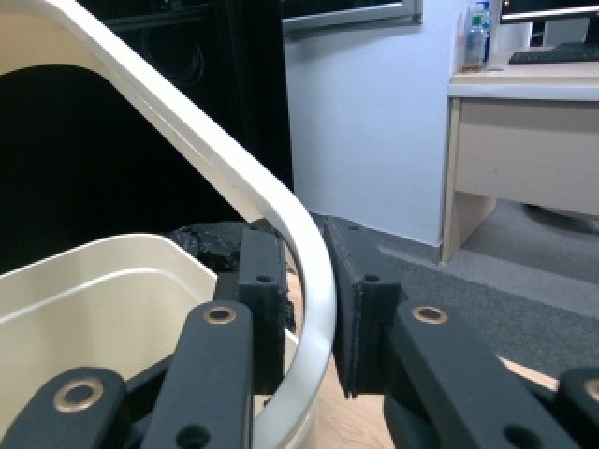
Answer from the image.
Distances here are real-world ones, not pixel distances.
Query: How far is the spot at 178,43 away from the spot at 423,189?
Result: approximately 1.09 m
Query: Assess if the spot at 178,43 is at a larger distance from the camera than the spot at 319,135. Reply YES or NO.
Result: NO
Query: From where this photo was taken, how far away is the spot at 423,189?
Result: approximately 1.61 m
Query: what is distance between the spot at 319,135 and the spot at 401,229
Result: approximately 0.54 m
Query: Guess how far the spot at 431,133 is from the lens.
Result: approximately 1.49 m
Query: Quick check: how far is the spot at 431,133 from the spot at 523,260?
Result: approximately 0.64 m
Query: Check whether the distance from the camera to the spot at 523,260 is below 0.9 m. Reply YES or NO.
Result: NO
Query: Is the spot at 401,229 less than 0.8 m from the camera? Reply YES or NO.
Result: NO
